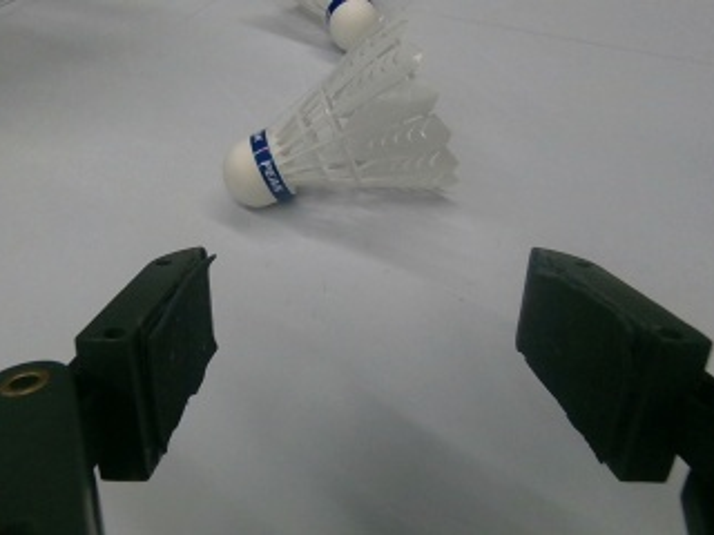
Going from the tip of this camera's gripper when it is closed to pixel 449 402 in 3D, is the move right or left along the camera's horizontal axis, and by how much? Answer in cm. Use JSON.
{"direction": "right", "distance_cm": 2.3}

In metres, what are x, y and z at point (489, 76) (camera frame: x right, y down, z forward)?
(0.063, -0.091, 0.234)

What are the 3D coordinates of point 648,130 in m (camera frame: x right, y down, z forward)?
(0.118, -0.056, 0.203)

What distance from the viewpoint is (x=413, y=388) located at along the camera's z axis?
0.134 meters

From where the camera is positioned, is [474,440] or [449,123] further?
[449,123]

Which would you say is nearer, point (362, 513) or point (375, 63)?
point (362, 513)

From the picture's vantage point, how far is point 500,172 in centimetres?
19.0

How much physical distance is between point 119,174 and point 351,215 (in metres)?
0.103

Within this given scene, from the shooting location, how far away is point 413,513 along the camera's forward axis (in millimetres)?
114

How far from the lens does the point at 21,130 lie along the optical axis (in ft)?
0.737

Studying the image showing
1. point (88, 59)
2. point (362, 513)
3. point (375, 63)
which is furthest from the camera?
point (88, 59)

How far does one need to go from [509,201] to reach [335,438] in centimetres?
10.6

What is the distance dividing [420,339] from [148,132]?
161 mm

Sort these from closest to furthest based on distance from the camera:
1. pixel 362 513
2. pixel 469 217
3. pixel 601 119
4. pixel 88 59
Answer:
pixel 362 513
pixel 469 217
pixel 601 119
pixel 88 59

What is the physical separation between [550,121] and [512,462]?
0.148m

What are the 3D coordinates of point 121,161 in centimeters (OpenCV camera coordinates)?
(-10.3, -4.6, 20.5)

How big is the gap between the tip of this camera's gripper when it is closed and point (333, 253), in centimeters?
5.7

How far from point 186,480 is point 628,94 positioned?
9.08 inches

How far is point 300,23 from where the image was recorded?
0.923 feet

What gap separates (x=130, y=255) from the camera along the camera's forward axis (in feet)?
0.557

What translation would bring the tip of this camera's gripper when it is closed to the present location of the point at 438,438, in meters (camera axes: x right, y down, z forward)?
(0.019, 0.037, 0.012)

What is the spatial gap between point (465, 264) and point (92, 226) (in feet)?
0.457

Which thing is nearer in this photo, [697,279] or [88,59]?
[697,279]

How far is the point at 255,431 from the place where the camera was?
5.02 inches

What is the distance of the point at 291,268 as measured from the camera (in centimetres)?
16.4

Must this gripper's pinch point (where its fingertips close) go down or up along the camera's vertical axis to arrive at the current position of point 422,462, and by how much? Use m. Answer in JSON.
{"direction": "down", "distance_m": 0.042}

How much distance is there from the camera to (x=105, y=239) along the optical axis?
0.176 meters
